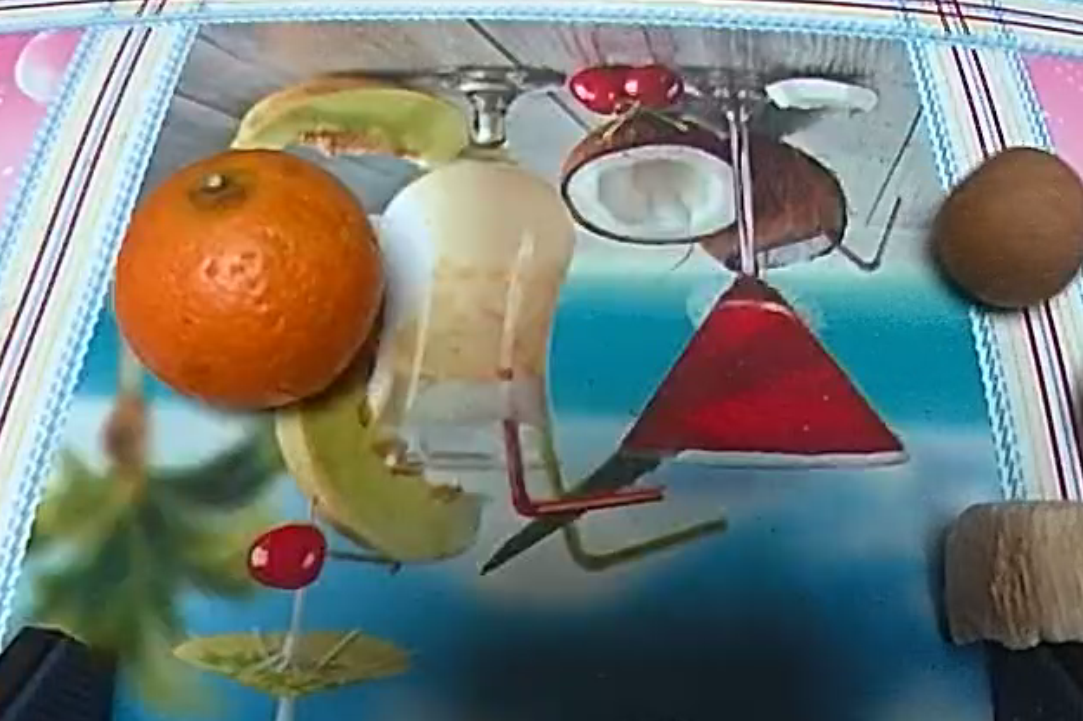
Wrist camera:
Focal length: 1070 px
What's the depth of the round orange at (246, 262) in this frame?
11.2 centimeters

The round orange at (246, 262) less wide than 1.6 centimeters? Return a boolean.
false

